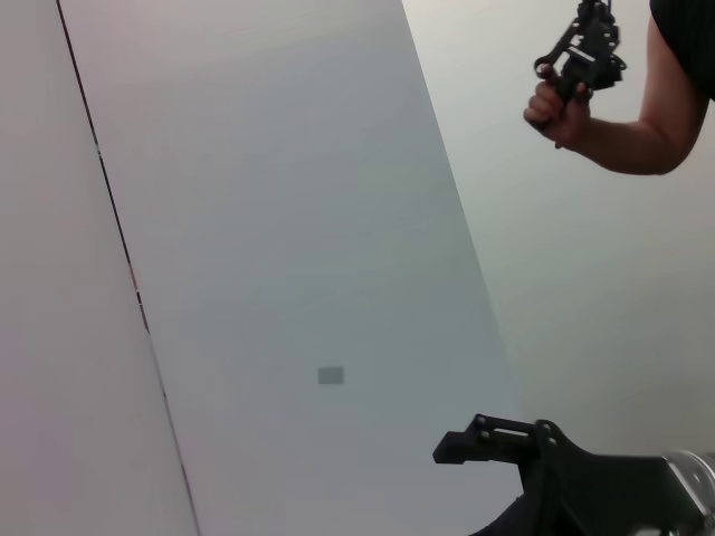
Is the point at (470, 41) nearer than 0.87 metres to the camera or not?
No.

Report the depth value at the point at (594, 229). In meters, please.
Close to 1.8 metres.

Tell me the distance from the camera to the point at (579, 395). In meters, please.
1.7 metres, roughly.

